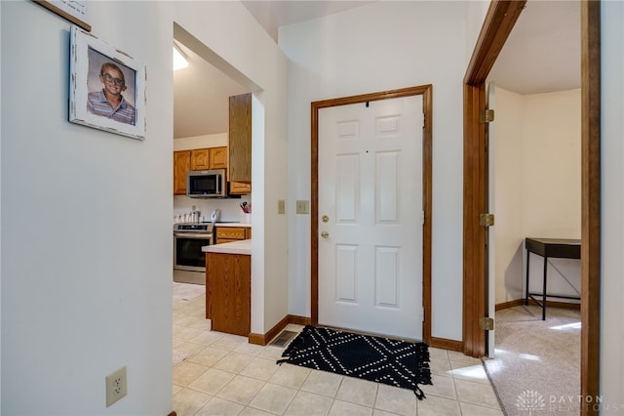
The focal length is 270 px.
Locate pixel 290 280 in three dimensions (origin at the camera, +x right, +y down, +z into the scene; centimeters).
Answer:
(-21, 68, 254)

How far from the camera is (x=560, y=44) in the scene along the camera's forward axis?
221 centimetres

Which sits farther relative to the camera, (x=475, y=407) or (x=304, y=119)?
(x=304, y=119)

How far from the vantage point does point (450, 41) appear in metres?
2.09

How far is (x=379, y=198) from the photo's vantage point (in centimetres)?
228

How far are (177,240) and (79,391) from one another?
3.63m

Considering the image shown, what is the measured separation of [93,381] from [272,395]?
909 millimetres

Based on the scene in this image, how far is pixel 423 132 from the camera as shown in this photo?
2150mm

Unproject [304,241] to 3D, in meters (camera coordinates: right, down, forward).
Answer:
(-0.07, 0.31, 2.50)

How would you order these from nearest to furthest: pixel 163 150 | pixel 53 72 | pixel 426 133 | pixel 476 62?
pixel 53 72
pixel 163 150
pixel 476 62
pixel 426 133

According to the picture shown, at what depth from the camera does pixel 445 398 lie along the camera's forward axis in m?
1.53

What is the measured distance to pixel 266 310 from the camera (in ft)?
7.18

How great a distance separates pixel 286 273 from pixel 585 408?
2.09 m

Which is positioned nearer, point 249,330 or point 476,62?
point 476,62

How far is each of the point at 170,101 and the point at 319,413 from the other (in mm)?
1775

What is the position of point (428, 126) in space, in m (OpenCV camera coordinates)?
(0.91, -0.64, 2.12)

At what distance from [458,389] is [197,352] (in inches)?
70.5

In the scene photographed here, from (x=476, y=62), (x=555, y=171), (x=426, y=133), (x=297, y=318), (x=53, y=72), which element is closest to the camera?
(x=53, y=72)

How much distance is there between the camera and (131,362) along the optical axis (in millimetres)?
1159

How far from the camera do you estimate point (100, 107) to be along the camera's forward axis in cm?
101

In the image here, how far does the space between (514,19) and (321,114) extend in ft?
4.76

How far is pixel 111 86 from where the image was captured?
104cm
